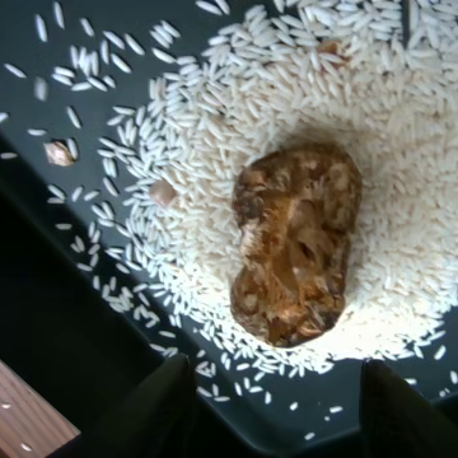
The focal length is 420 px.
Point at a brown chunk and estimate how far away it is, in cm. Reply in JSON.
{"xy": [298, 190], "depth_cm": 11.4}
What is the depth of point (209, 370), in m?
0.18
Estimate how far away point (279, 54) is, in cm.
11.7
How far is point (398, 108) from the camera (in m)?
0.12
